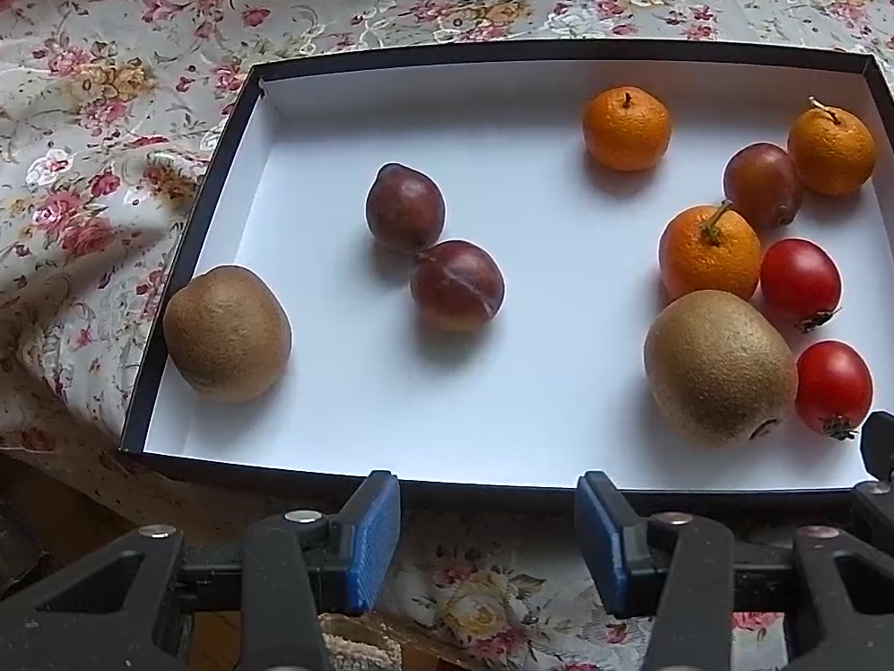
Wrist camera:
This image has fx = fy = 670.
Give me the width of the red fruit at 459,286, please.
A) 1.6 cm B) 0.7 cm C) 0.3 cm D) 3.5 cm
D
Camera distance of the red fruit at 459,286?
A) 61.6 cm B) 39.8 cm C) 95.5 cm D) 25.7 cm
D
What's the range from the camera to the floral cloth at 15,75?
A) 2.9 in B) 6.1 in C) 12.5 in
C
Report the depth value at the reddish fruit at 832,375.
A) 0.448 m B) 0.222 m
B
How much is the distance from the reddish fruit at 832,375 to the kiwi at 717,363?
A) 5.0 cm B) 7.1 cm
A
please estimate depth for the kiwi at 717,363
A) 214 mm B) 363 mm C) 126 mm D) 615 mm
A
